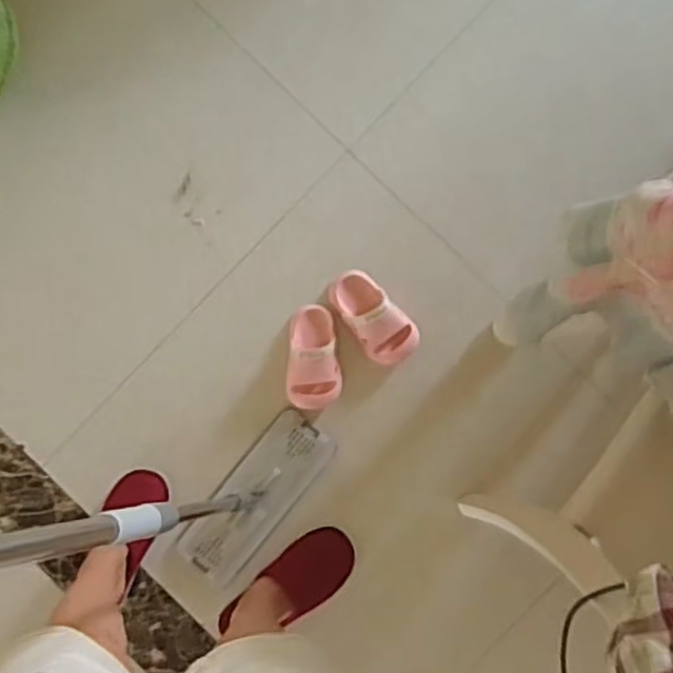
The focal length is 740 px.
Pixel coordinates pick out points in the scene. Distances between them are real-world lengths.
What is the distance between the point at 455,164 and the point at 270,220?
358mm

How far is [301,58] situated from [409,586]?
0.98 metres

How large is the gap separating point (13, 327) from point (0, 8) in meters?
0.55

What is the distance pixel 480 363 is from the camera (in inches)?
52.75

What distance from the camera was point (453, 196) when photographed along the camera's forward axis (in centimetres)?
138.5

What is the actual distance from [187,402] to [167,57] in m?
0.64

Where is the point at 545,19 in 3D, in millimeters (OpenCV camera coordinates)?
(385, -588, 1448)

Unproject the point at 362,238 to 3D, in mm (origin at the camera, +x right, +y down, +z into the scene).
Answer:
(45, -175, 1356)

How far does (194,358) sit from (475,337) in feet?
1.66

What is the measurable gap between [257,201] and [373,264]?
24.2 cm

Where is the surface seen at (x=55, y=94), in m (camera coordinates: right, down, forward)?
(-0.516, -0.442, 1.342)

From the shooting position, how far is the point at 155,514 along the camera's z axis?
28.53 inches

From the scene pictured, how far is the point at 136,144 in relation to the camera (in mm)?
1349

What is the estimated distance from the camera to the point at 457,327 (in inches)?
52.52

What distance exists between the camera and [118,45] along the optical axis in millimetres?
1361

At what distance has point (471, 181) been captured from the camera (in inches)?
55.04

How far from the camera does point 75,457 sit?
1333 mm

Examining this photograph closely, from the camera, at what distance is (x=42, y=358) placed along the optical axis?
1358 mm
